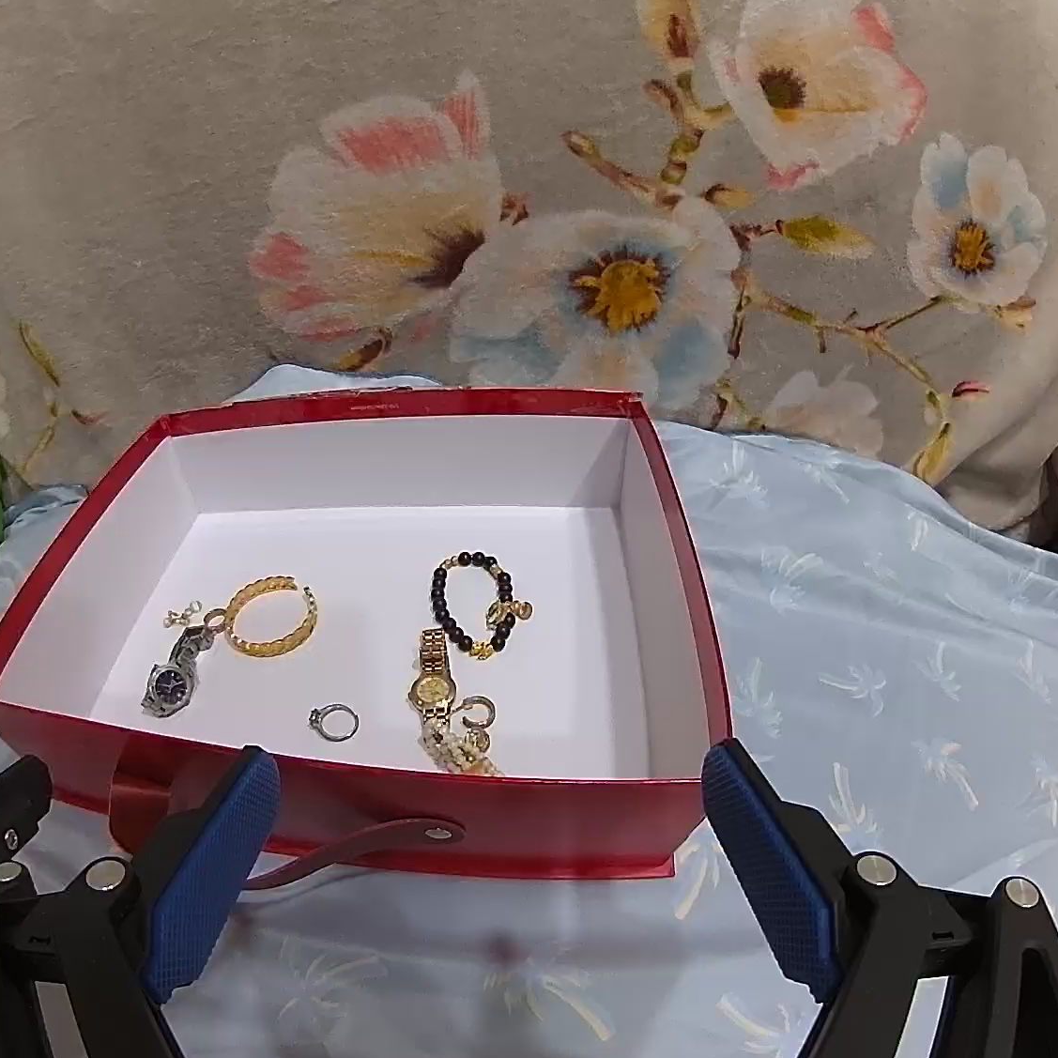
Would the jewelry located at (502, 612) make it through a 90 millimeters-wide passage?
yes
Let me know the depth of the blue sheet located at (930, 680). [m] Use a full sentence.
In this image, the depth of the blue sheet located at (930, 680) is roughly 0.303 meters.
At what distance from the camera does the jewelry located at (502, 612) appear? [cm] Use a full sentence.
Looking through the camera, the jewelry located at (502, 612) is about 32.0 centimeters away.
